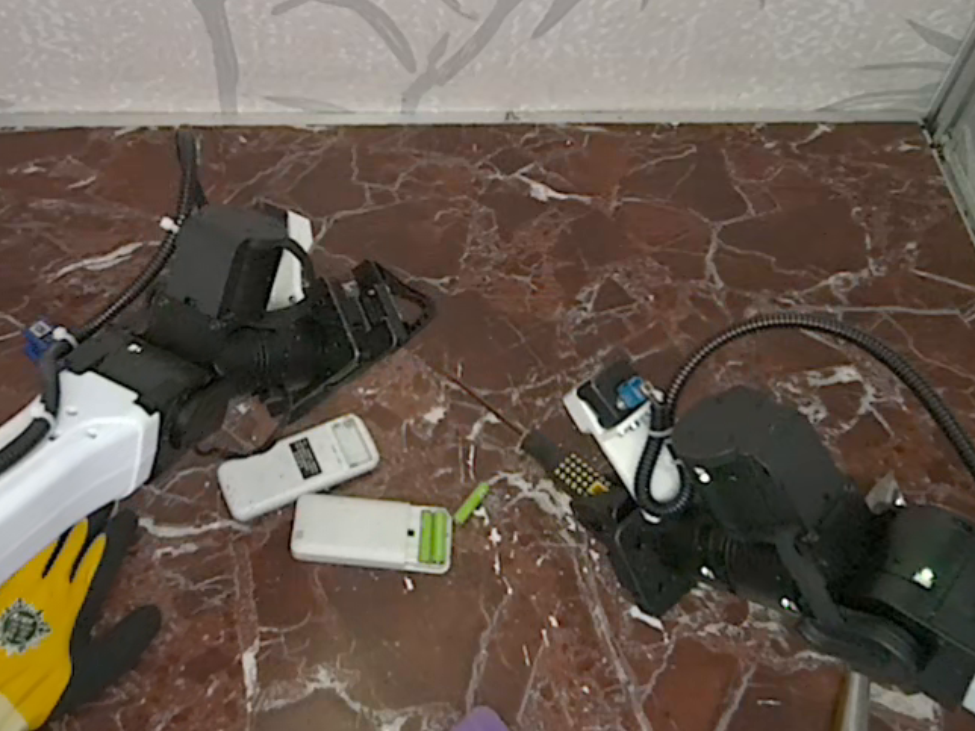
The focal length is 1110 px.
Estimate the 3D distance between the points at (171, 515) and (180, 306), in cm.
33.7
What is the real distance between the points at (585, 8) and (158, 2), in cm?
45.2
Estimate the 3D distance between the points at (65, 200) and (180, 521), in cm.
39.6
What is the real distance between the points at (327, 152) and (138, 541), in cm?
47.7
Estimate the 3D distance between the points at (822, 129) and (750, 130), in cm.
8.1
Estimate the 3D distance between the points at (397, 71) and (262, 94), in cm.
15.6
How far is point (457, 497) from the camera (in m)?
0.961
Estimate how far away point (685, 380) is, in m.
0.656
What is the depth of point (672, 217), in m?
1.169
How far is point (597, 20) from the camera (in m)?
1.197
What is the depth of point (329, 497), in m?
0.955
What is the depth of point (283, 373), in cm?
74.3
